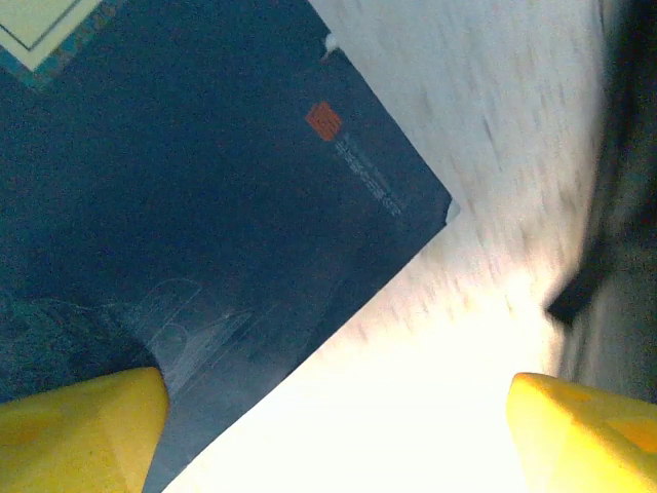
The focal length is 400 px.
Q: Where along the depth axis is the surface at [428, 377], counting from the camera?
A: Around 130 mm.
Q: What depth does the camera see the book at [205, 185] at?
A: Around 91 mm.
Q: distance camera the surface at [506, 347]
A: Around 137 mm.
